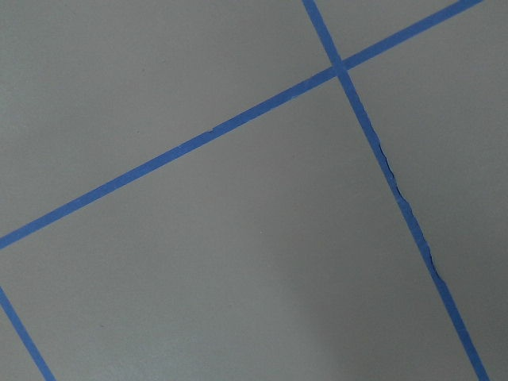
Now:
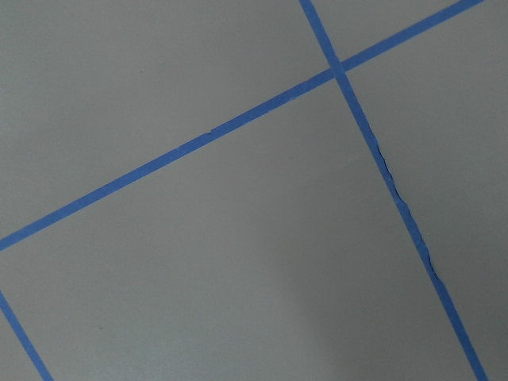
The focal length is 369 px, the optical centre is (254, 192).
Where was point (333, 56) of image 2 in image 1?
[335, 55]
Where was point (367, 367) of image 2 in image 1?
[368, 365]
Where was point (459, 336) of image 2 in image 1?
[460, 335]
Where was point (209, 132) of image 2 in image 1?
[210, 130]
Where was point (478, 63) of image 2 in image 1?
[479, 61]
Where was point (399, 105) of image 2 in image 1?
[401, 104]
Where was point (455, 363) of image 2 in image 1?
[456, 361]
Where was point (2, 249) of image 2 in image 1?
[3, 247]
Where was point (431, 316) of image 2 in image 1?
[432, 314]
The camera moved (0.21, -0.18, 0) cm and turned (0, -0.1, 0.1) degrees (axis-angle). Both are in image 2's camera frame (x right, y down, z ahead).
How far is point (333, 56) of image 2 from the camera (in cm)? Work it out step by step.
Match in image 1: (335, 55)
Lens distortion: small
Without the rotation = (335, 55) rotated by (0, 0.1, -0.1) degrees = (335, 55)
Disparity in x = 335 − 333 = 2 px, too small to triangulate
Depth ≈ 34.3 cm
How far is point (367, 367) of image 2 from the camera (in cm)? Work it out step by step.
Match in image 1: (368, 365)
Lens distortion: small
Without the rotation = (368, 365) rotated by (0, 0.1, -0.1) degrees = (369, 365)
Disparity in x = 369 − 367 = 2 px, too small to triangulate
Depth ≈ 37.6 cm
